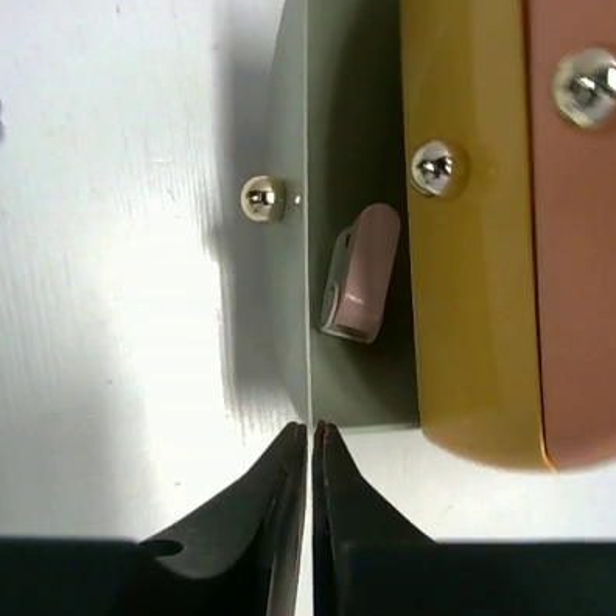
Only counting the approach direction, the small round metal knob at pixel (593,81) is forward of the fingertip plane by 7.9 cm.
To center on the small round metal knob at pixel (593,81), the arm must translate right.
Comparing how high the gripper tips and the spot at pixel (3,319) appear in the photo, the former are lower.
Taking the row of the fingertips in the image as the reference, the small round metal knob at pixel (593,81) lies above it.
